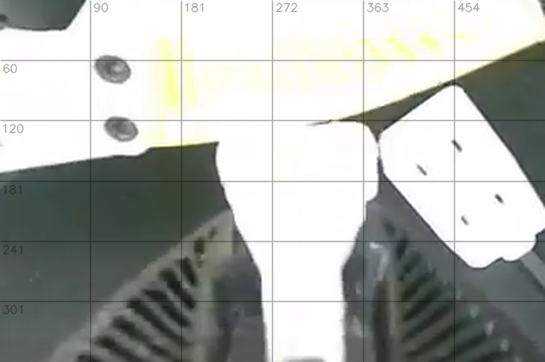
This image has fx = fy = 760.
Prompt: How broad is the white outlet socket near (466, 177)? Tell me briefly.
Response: Around 3.1 centimeters across.

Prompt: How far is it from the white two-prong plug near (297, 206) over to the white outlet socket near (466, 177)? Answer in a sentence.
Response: I get 11.0 centimeters.

